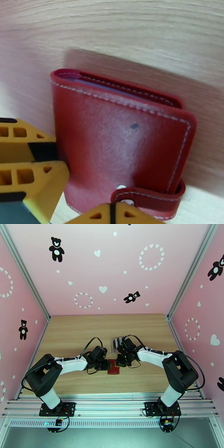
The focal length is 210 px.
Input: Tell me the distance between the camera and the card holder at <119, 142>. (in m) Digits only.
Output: 0.092
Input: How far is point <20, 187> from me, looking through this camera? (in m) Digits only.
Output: 0.094
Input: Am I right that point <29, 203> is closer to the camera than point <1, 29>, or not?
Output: Yes.
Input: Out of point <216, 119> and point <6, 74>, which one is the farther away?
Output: point <6, 74>
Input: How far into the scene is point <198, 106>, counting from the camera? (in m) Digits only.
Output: 0.081
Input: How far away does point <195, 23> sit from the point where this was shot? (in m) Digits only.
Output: 0.069
